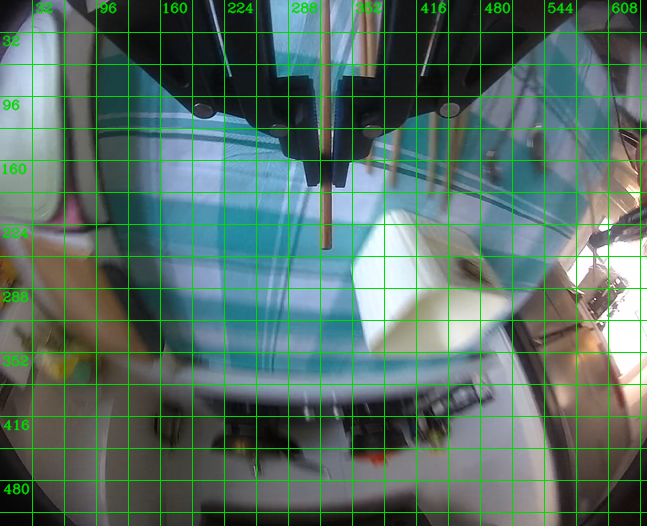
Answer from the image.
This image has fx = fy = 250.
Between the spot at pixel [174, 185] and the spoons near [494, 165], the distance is 38cm.
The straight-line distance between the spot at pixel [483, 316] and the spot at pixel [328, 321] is 26cm.
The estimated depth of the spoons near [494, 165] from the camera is 24cm.
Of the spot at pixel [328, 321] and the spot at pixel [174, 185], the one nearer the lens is the spot at pixel [174, 185].
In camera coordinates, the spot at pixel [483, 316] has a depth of 27cm.
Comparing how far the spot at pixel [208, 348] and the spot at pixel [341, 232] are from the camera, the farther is the spot at pixel [208, 348].
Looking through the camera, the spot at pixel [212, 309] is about 38cm away.
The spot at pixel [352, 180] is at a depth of 26cm.
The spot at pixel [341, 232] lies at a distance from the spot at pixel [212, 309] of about 26cm.
